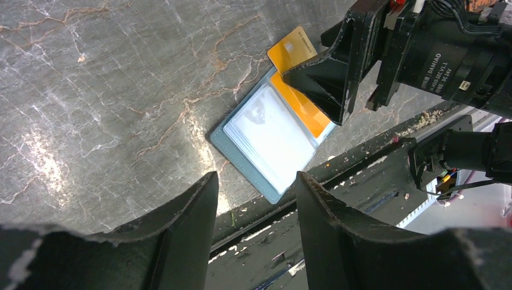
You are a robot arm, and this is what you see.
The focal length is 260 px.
Q: gripper needs to avoid the holder near (220,139) — move left or right?
A: right
Q: Horizontally speaking, would a leftward step take the gripper away from the whitish card?
A: yes
Q: Will moving the gripper forward by 0.04 meters undershoot the holder near (220,139) at the fingertips?
A: yes
